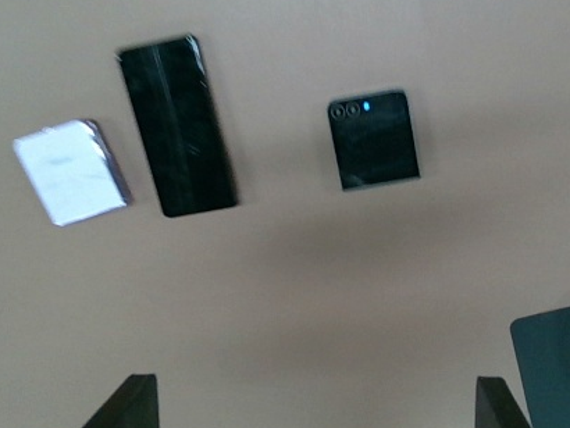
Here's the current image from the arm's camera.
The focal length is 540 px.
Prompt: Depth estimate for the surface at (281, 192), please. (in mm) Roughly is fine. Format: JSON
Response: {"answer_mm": 505}

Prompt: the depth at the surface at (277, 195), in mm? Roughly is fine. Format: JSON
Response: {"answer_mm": 507}

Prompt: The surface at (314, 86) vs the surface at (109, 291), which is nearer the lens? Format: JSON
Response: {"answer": "surface at (314, 86)"}

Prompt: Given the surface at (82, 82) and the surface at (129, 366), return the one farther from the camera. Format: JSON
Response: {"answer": "surface at (129, 366)"}

